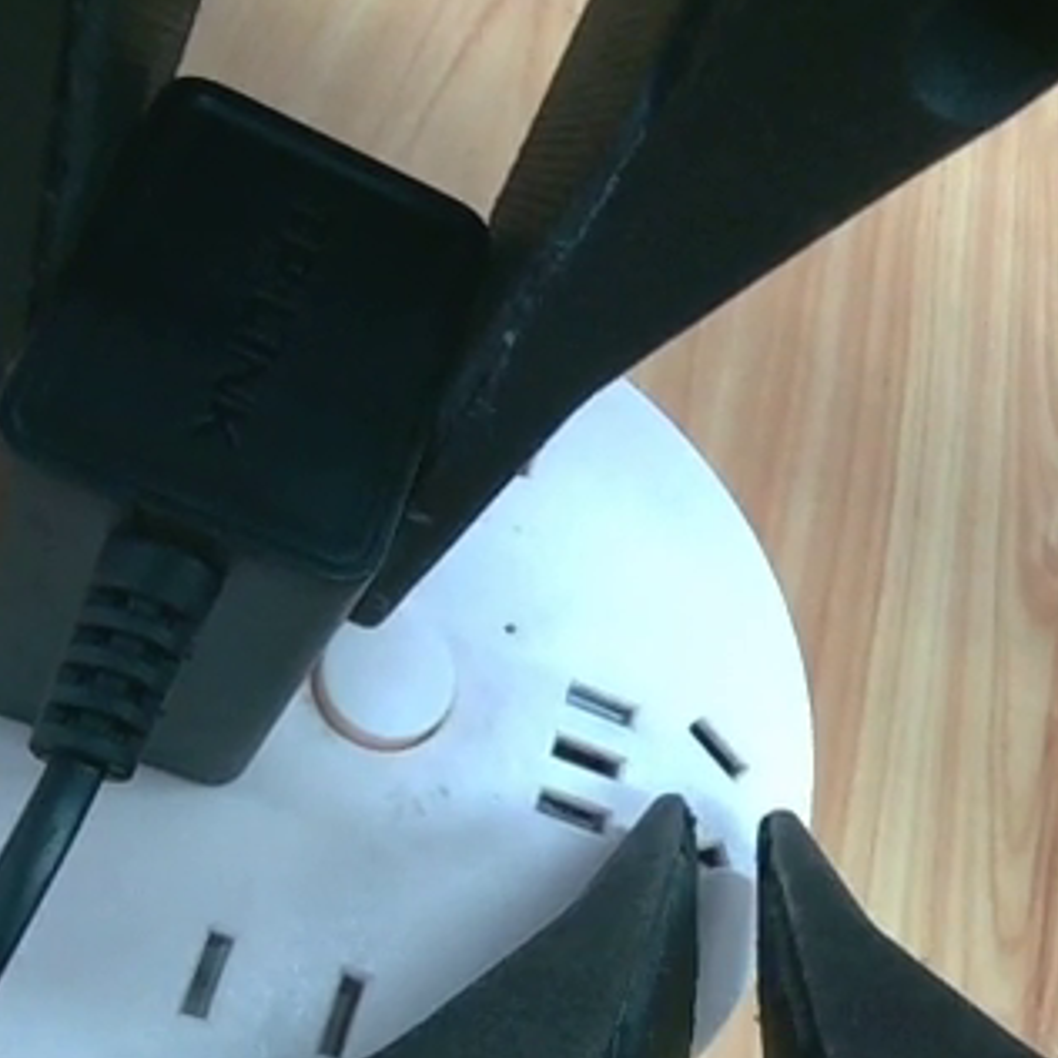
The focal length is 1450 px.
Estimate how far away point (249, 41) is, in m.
0.21
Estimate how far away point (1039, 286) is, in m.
0.26
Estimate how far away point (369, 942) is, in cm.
13.7
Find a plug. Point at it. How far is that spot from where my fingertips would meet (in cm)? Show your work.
Where the fingertips would meet: pixel (718, 824), depth: about 14.9 cm
Plug: pixel (232, 376), depth: about 9.6 cm
Ahead = object depth - fingertip depth = 9.6 - 14.9 = -5.3 cm
Right of the fingertips: about -3.2 cm
Down from the fingertips: about -3.6 cm
Straight-line distance = sqrt(ahead^2 + right^2 + down^2) = sqrt((-5.3)^2 + (-3.2)^2 + (-3.6)^2) = 7.2 cm
